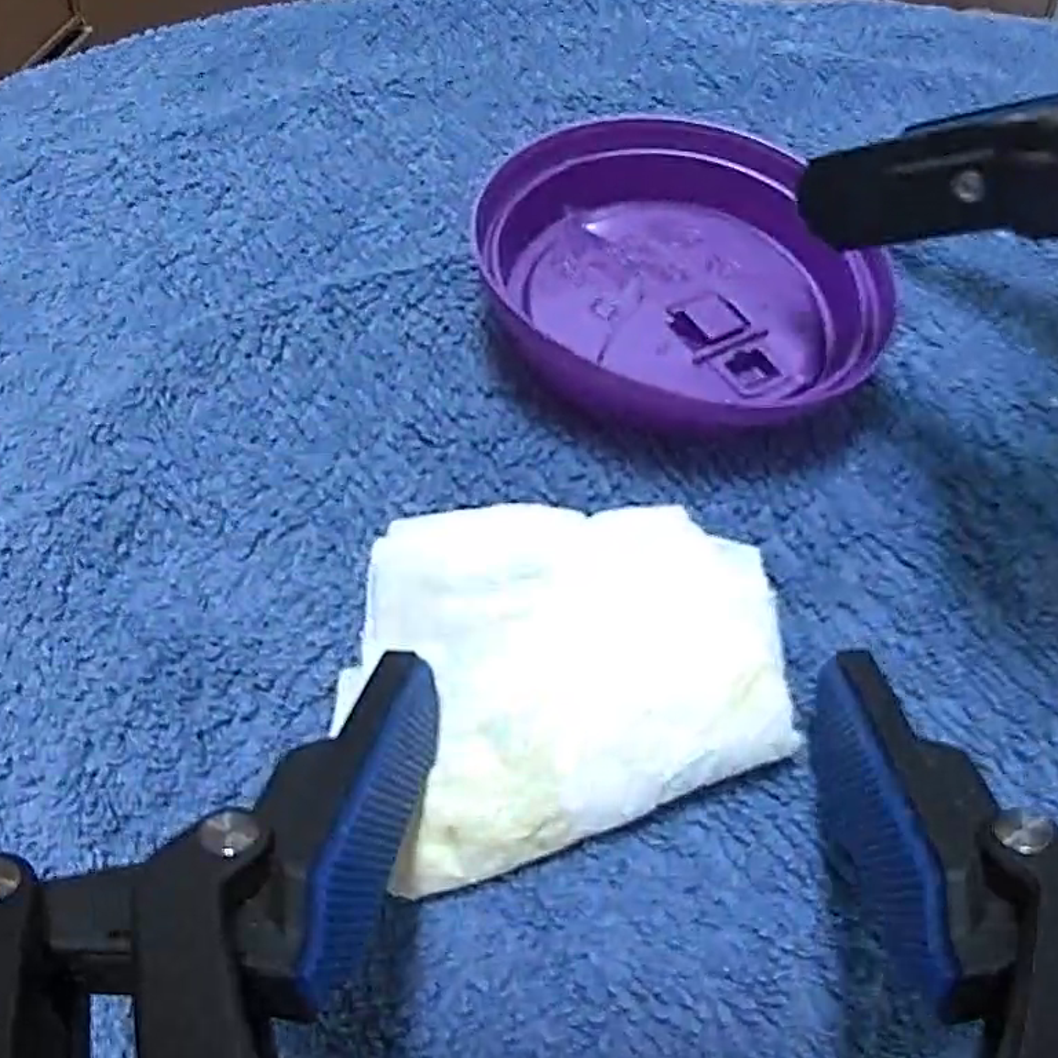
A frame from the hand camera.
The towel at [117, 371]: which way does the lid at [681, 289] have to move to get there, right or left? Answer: Left.
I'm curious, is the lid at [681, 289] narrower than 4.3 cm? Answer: No.
